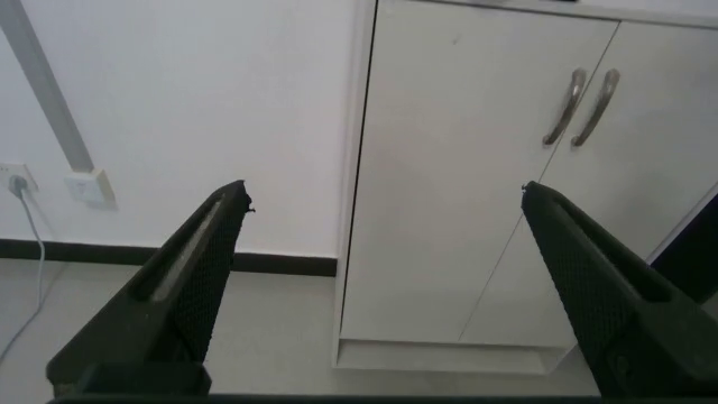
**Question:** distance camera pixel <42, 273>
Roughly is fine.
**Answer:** 792 mm or so.

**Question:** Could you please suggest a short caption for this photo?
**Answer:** Gripper facing a white cabinet

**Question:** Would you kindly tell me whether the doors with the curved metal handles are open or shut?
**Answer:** Both doors are shut.

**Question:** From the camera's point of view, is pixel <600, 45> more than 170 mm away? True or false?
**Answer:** True.

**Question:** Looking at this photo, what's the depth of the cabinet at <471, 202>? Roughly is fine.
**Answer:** Somewhere near 444 mm.

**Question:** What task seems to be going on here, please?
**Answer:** The gripper seems to be approaching a cabinet, possibly to open it, though the task isn't certain.

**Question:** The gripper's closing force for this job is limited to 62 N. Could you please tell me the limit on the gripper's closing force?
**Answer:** 62 N

